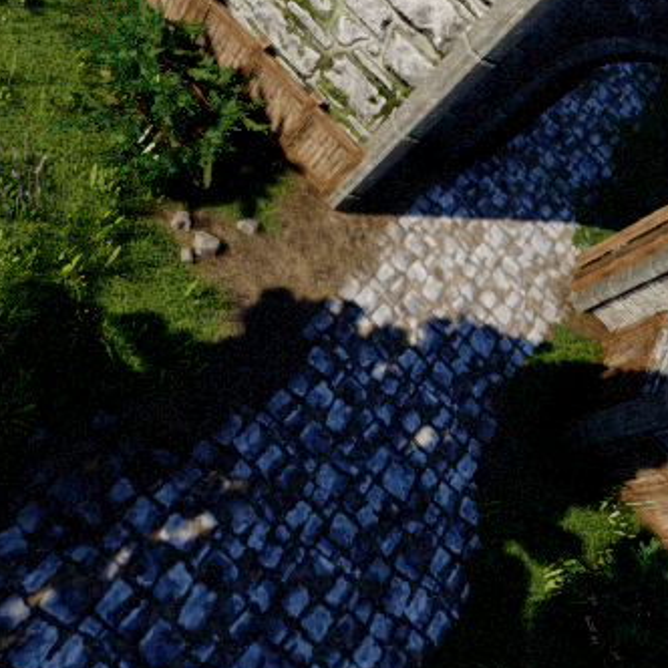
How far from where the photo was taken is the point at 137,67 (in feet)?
23.5

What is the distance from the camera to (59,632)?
18.8ft

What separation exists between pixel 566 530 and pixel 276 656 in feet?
15.4

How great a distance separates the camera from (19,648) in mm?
5518

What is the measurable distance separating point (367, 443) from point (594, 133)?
30.0ft

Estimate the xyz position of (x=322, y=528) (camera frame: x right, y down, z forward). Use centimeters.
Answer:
(-15, 219, 744)

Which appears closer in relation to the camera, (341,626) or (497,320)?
(341,626)

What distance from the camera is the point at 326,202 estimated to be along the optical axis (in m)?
9.27

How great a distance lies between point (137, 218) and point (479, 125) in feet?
18.3

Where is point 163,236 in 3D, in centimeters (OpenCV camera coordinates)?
(-211, -121, 772)

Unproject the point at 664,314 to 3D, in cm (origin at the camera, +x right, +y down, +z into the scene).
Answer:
(512, -33, 1053)

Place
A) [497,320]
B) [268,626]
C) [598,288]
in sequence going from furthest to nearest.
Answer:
[598,288]
[497,320]
[268,626]

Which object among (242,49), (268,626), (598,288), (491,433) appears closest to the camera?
(268,626)

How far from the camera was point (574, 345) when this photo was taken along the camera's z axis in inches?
433

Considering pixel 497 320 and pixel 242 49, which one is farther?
pixel 497 320

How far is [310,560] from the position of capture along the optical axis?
7.23 meters

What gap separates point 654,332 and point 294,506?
656cm

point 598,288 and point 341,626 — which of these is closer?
point 341,626

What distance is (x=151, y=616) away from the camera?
6.17 metres

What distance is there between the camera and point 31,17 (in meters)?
7.85

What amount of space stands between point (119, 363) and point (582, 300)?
310 inches

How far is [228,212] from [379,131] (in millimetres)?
2208

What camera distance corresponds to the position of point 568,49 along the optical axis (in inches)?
351
